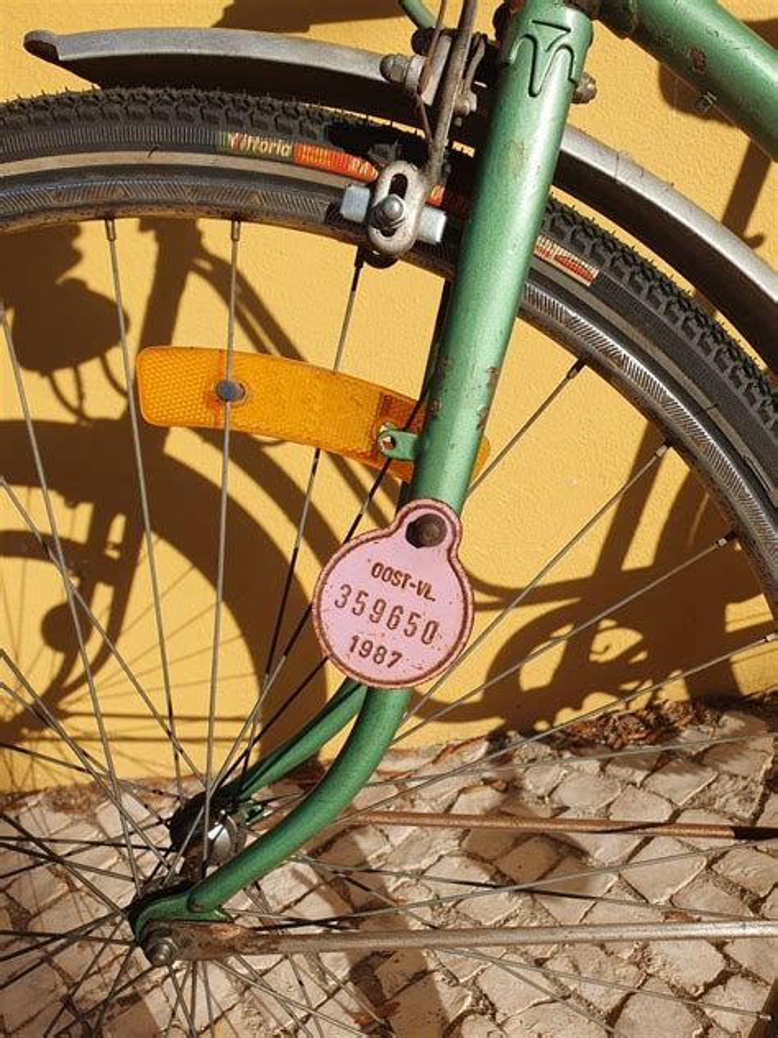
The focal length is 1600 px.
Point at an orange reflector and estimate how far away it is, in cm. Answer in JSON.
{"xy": [278, 403], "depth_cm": 69.2}
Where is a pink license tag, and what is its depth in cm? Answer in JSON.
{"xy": [396, 600], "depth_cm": 62.7}
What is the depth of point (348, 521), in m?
1.072
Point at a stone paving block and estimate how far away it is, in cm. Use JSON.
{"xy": [624, 812], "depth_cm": 109.3}
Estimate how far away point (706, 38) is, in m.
0.607
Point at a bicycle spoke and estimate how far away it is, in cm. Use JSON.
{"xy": [222, 546], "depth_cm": 74.1}
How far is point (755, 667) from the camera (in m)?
1.198
